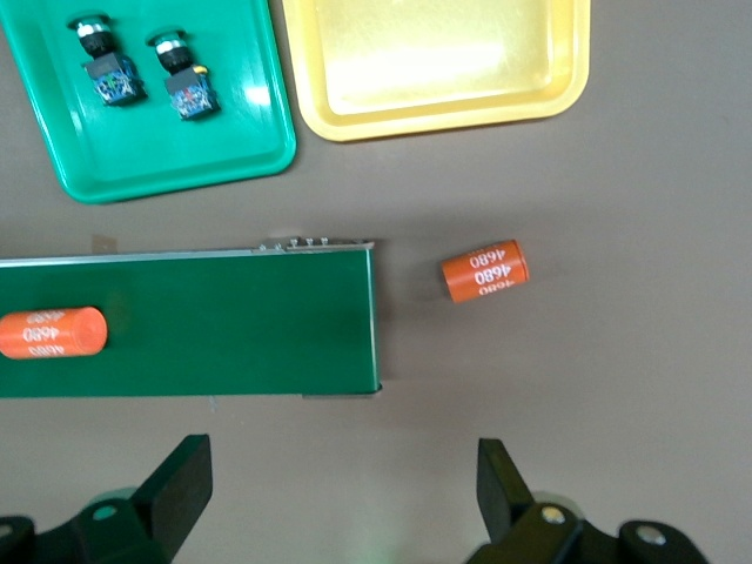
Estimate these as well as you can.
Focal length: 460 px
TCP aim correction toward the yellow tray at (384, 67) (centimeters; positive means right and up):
1.9, 23.4
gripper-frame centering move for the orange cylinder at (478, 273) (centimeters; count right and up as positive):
11.2, 3.7
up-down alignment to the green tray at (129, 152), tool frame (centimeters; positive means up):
16.1
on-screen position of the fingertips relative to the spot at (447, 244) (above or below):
below
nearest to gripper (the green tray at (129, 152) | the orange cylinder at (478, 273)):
orange cylinder
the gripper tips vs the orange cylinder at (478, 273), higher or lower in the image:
lower
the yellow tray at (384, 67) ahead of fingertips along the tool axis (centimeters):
29.9
